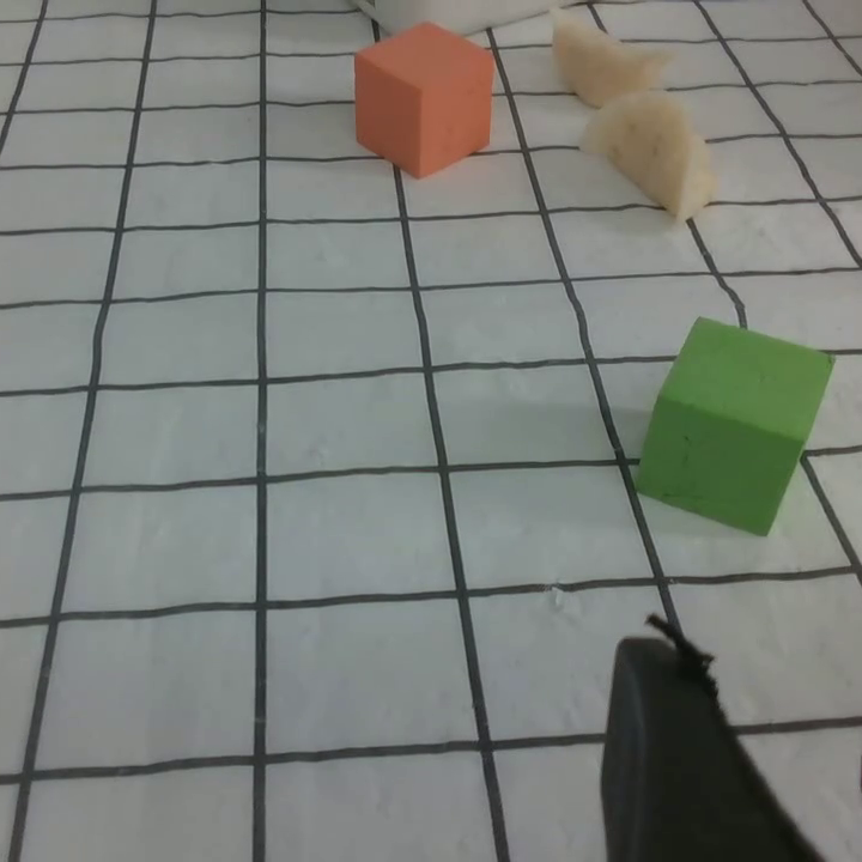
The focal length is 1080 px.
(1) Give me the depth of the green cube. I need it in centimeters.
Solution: 25.7 centimeters
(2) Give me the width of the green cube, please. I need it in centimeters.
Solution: 3.5 centimeters
